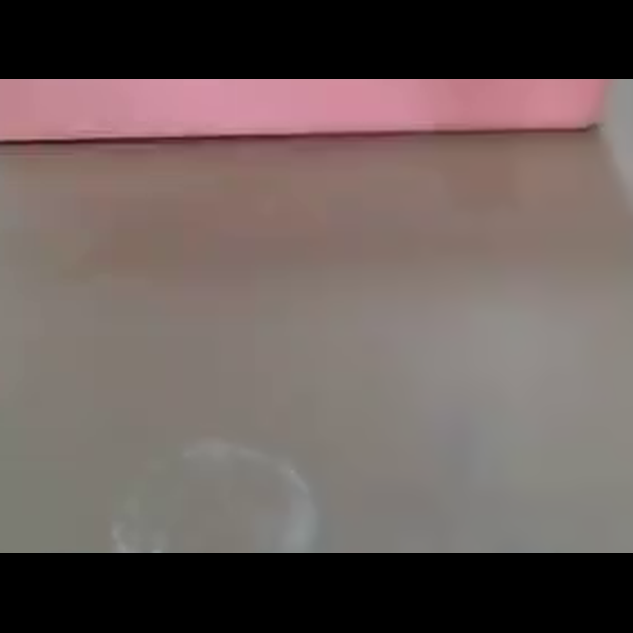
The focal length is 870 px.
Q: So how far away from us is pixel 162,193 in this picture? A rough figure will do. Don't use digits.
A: Three hundred seventy-eight millimetres.
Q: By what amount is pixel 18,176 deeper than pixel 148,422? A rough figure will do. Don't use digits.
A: One hundred thirty-two millimetres.
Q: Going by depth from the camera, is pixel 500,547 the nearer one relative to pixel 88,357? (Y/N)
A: Y.
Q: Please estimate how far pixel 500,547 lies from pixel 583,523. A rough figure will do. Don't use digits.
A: Twenty-four millimetres.
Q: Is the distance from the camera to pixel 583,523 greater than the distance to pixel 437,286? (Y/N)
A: N.
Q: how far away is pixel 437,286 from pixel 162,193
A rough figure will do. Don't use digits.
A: One hundred thirty-five millimetres.
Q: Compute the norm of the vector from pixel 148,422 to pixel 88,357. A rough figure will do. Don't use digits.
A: Forty-one millimetres.
